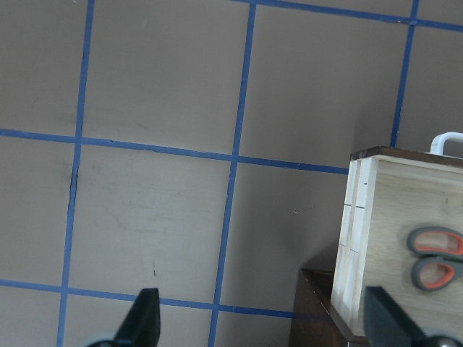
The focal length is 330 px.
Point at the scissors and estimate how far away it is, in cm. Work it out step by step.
Location: (439, 243)
Endpoints: (435, 227), (435, 290)
Apparent span = 290 - 227 = 63 px
Physical span ≈ 7.6 cm
Distance = focal length · physical span / apparent span = 330 · 7.6 / 63 = 39.8 cm
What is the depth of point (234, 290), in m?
0.531
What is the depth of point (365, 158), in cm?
37.9
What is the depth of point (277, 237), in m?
0.527
